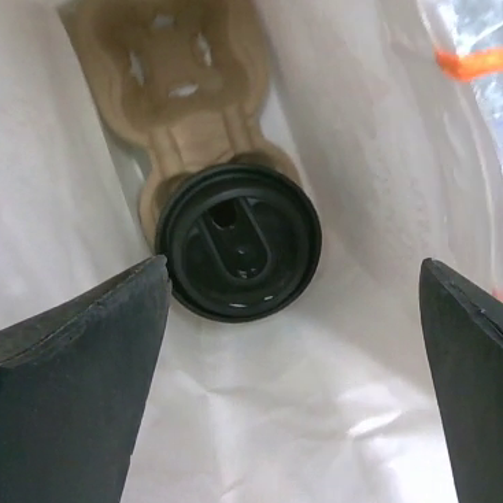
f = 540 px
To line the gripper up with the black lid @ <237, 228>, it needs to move 0.03 m to the left.
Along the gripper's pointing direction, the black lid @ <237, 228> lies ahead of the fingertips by 0.09 m.
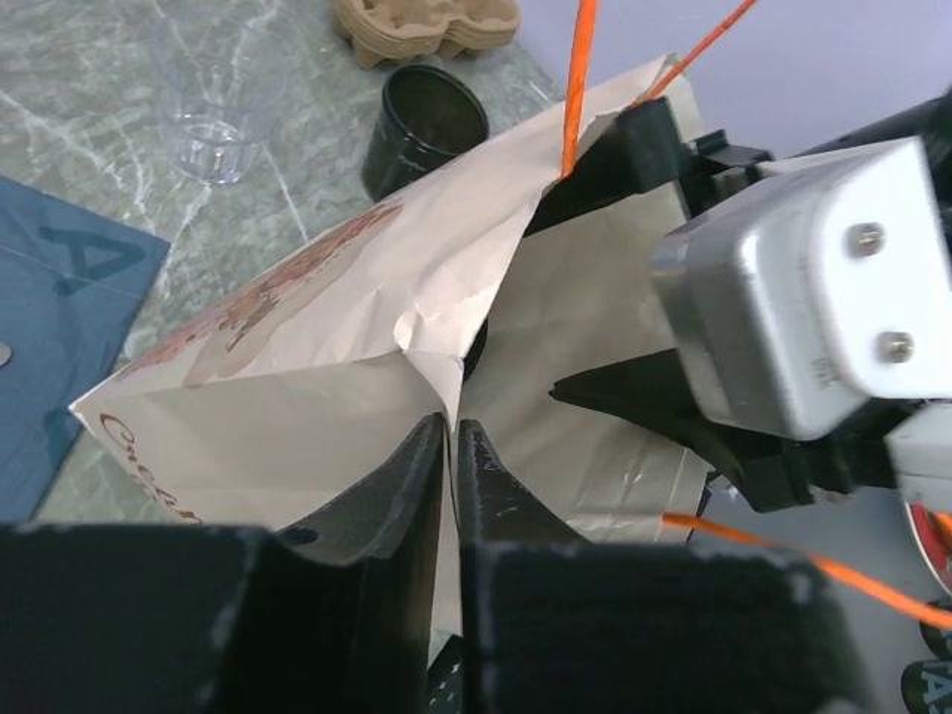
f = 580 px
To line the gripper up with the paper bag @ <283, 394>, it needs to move 0.05 m to the left.
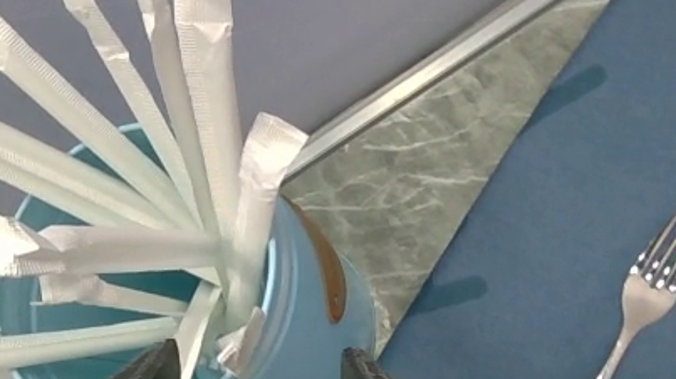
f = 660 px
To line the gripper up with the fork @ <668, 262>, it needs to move 0.18 m to the right.
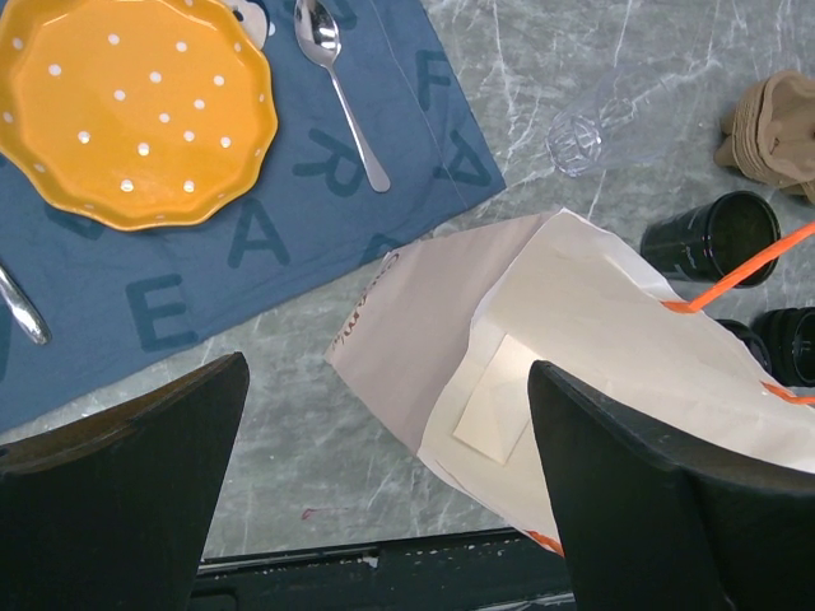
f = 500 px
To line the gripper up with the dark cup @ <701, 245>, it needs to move 0.27 m to the right.
